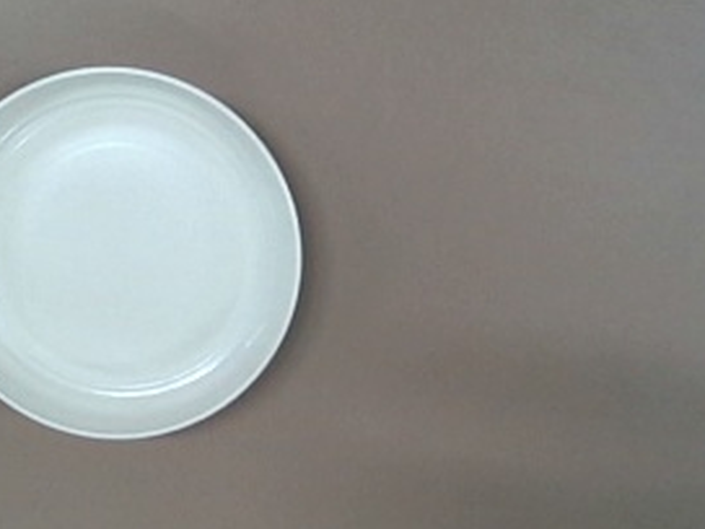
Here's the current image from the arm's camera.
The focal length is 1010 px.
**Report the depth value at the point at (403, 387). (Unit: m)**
The depth of the point at (403, 387) is 0.566m.

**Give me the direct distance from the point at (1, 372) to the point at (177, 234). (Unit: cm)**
The estimated distance from the point at (177, 234) to the point at (1, 372) is 12.3cm.

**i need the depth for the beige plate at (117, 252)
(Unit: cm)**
Looking through the camera, the beige plate at (117, 252) is about 53.7cm away.

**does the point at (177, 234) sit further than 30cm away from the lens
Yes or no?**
Yes.

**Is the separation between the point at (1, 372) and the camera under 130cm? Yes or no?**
Yes.

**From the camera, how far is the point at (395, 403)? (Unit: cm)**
From the lens, the point at (395, 403) is about 56.7cm away.

